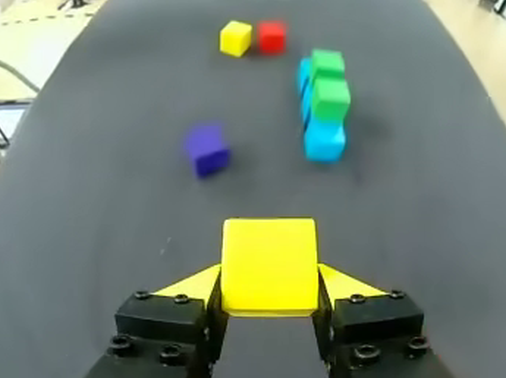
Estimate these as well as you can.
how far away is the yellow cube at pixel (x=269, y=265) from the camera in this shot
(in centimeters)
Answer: 9.0 cm.
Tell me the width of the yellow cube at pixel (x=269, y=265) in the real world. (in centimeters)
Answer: 3.0 cm.
